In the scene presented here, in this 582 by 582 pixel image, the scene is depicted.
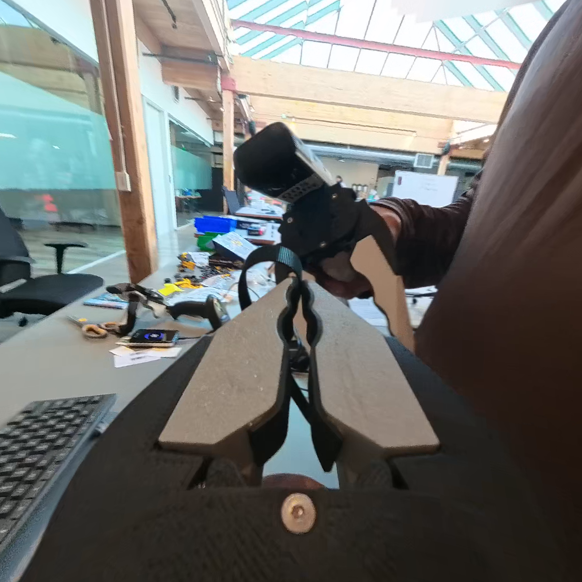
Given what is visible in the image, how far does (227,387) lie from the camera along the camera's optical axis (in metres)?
0.08

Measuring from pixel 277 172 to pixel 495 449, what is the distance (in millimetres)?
189

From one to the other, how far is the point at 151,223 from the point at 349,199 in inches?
99.97

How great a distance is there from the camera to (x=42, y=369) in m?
0.60

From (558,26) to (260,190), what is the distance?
10.74 inches

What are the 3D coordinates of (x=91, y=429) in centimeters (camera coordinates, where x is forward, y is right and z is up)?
(41.7, -28.4, -19.8)

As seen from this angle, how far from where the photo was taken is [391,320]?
7.98 inches

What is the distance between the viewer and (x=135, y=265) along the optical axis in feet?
7.92

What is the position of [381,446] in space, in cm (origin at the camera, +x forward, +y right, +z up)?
(6.1, 2.0, -3.4)

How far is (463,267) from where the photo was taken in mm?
271

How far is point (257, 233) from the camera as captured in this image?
2.44 m

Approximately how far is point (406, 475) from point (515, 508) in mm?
19

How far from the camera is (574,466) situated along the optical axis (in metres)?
0.16

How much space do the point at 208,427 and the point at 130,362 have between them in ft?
2.20

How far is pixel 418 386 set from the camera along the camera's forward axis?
0.248 feet

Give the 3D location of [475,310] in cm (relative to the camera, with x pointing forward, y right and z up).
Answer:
(24.2, 15.6, -1.7)

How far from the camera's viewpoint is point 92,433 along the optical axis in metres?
0.42

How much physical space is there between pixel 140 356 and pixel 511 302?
0.69 meters
